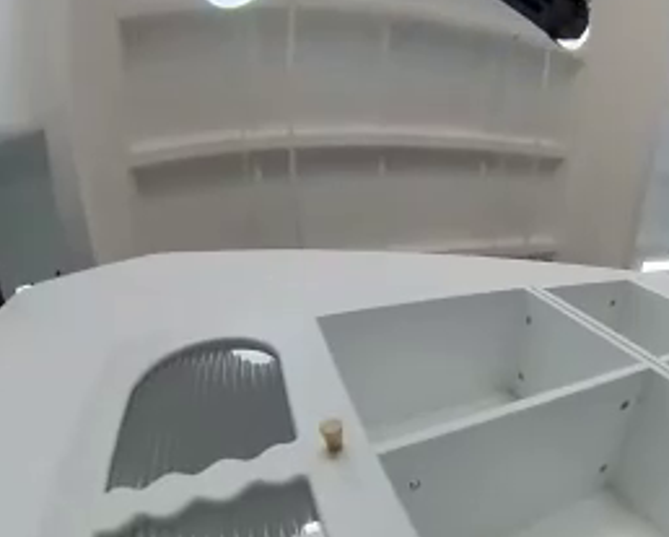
Operator: Given the point at x=382, y=151 and the point at x=400, y=278, return the one farther from the camera.
Robot: My answer is the point at x=382, y=151.
Operator: what depth is the point at x=473, y=76 at
I need it in m. Roughly is fine.
Robot: About 4.5 m.
Operator: What's the front-to-back distance from the point at x=211, y=455 to the point at x=260, y=156, relative to the camera, in m? Roughly is fine.
Robot: Around 4.2 m deeper.
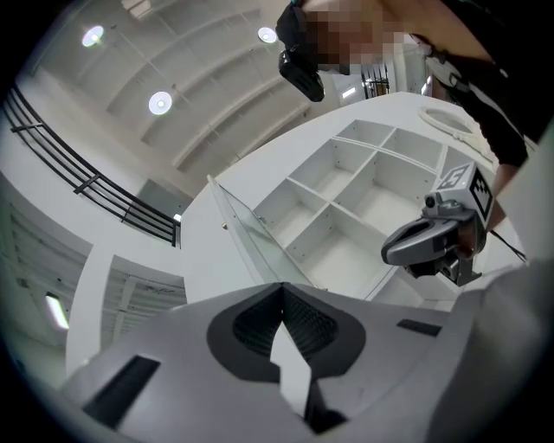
Operator: Given the point at x=379, y=235 and the point at x=323, y=279, return the one farther from the camera.
Robot: My answer is the point at x=323, y=279.
Operator: what depth is the point at x=172, y=142 at
I need it in m. Roughly is fine.
Robot: About 2.8 m.
Operator: What's the front-to-back distance from the point at x=372, y=268 to the point at x=301, y=156, relative to the camera, in m? Roughly is fine.
Robot: Around 0.7 m deeper.
